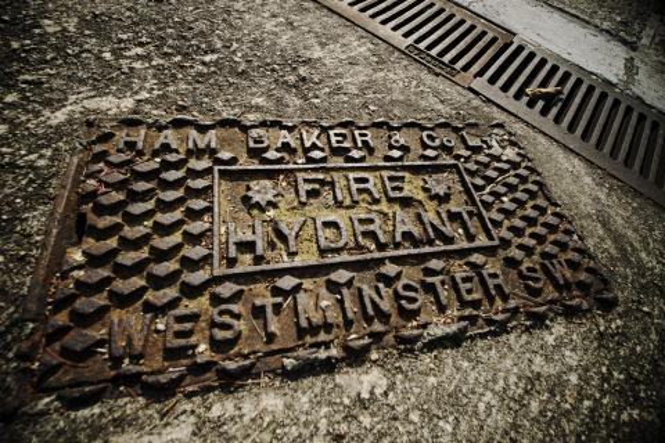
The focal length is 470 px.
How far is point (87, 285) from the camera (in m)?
0.354
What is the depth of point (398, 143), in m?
0.513
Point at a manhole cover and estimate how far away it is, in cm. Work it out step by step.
Position in the image: (293, 251)
Edge pixels: (35, 280), (567, 222)
Size in the image = sqrt((567 - 35)^2 + (280 - 222)^2) = 535 px
Real size: about 46.8 cm
Depth = focal length * real size / size in the image = 470 * 46.8 / 535 = 41.1 cm
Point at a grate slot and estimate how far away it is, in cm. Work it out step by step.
Position in the image: (642, 147)
Edge pixels: (633, 169), (647, 118)
Size in the image = sqrt((647 - 633)^2 + (169 - 118)^2) = 53 px
Real size: about 6.9 cm
Depth = focal length * real size / size in the image = 470 * 6.9 / 53 = 61.2 cm
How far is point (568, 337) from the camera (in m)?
0.419
